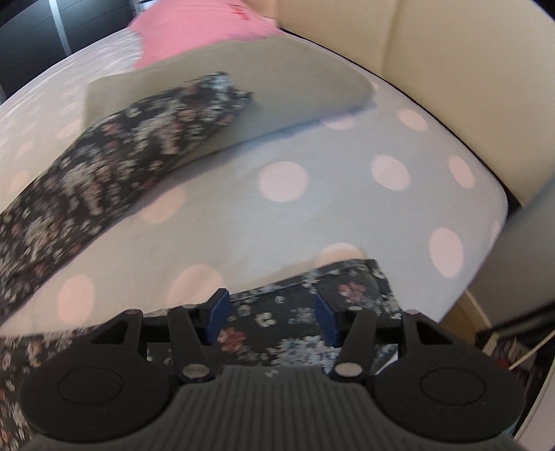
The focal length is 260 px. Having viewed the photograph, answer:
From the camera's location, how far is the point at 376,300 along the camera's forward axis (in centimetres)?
27.5

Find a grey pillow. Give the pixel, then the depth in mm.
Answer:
(278, 79), 414 mm

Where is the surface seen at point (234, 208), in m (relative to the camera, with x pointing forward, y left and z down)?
(0.345, 0.053, -0.035)

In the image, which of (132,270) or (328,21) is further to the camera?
(328,21)

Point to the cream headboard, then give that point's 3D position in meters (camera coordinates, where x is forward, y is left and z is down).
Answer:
(433, 52), at (0.365, -0.330, -0.377)

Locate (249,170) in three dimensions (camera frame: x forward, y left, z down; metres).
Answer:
(0.374, 0.036, -0.094)

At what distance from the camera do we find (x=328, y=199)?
1.135ft

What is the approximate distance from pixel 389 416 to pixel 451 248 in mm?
357

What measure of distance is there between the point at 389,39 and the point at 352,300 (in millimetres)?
570

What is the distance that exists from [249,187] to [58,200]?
0.984ft

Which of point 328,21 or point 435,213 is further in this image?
point 328,21

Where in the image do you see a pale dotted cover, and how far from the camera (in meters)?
[295,194], 0.352 meters

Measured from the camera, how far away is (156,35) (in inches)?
21.03

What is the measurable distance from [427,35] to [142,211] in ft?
2.068

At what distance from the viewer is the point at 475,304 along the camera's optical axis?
68.1 centimetres

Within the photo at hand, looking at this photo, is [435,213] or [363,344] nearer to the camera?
[363,344]

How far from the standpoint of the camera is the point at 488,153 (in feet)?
1.271

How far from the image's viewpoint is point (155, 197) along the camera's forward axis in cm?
34.9

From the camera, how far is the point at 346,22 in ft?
1.596

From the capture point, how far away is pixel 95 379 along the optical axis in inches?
1.76
